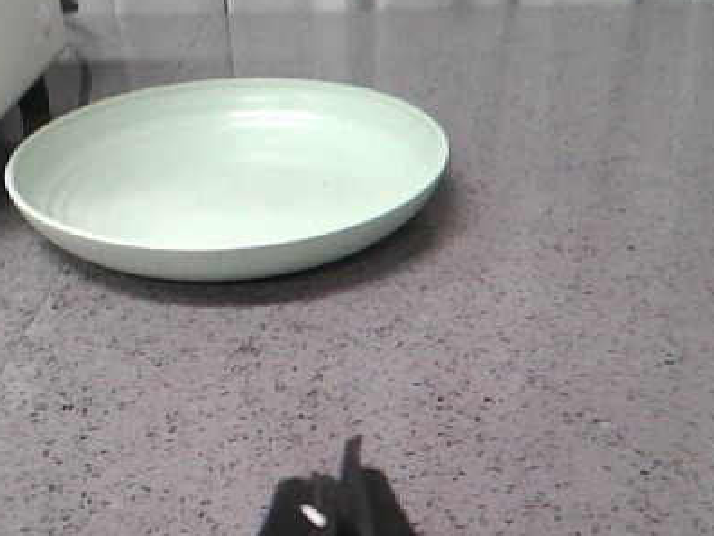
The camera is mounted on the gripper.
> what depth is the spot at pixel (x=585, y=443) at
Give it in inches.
about 10.5 in
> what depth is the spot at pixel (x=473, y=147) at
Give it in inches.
about 18.9 in
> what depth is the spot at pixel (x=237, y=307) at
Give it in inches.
about 13.3 in
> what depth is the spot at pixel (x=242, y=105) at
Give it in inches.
about 19.1 in
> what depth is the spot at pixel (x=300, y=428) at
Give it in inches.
about 10.8 in
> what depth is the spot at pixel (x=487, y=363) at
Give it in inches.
about 12.0 in
